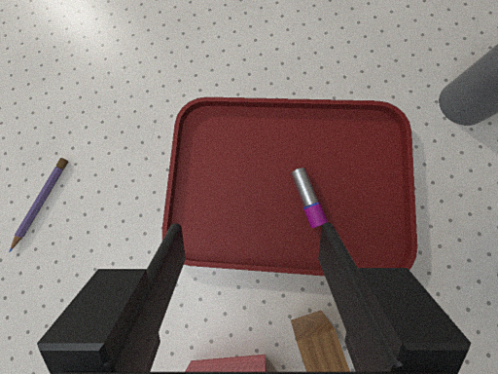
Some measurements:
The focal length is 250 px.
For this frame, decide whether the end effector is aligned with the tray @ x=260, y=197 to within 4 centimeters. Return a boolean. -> true
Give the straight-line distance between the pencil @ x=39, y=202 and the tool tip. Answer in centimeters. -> Roughly 22.8 centimeters.
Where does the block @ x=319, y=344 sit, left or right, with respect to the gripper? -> Hmm, right.
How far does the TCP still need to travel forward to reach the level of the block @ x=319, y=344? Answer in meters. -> 0.014 meters along the approach axis.
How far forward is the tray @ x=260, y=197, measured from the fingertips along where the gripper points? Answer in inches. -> 4.1 inches in the pointing direction.
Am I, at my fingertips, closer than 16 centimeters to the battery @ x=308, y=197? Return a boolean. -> true
